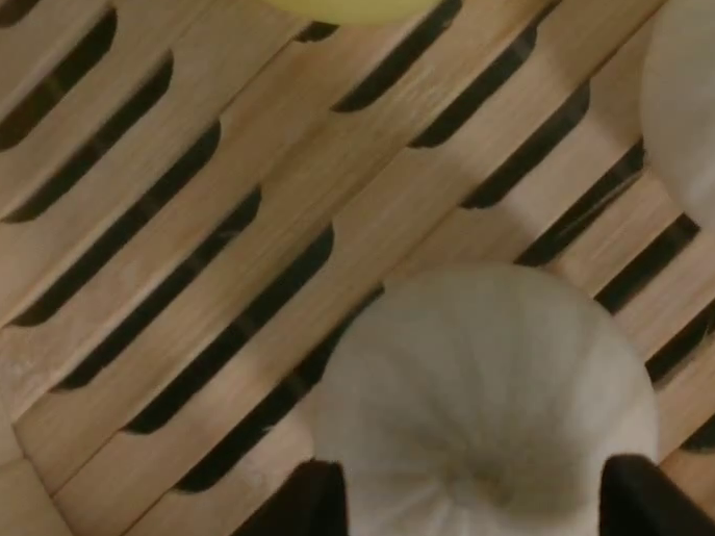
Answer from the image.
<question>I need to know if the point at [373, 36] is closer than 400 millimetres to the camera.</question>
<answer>yes</answer>
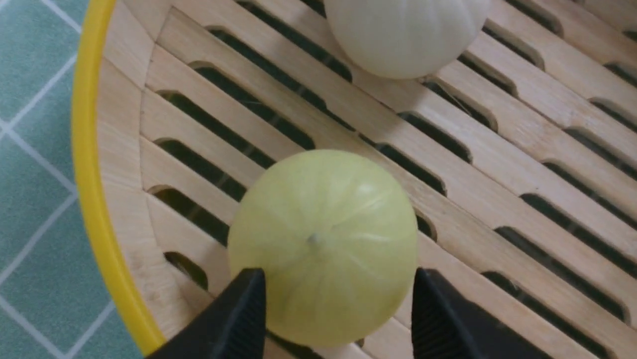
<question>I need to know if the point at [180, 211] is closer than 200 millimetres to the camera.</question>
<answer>yes</answer>
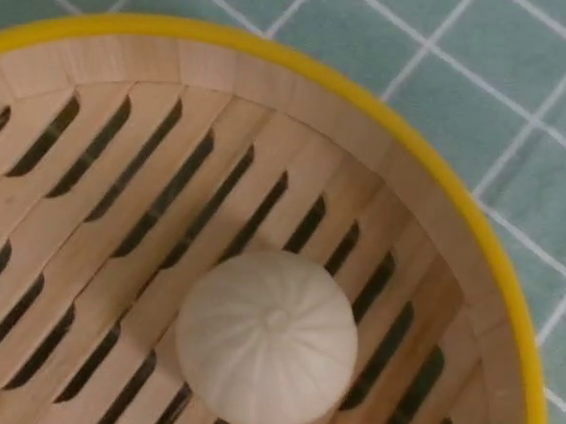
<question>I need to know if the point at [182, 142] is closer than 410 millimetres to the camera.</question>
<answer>yes</answer>
